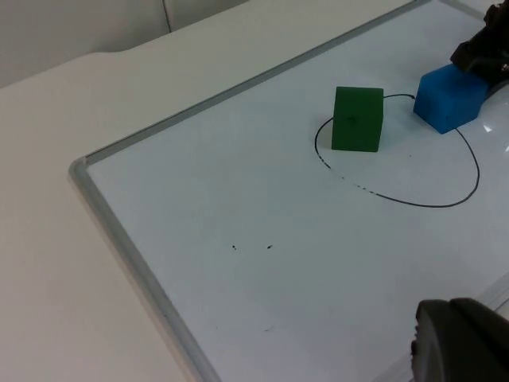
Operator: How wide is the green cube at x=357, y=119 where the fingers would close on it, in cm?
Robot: Just about 5.1 centimeters.
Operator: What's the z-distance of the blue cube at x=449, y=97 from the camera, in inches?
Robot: 20.1 inches or so.
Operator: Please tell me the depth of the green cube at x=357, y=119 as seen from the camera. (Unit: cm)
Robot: About 50.4 centimeters.
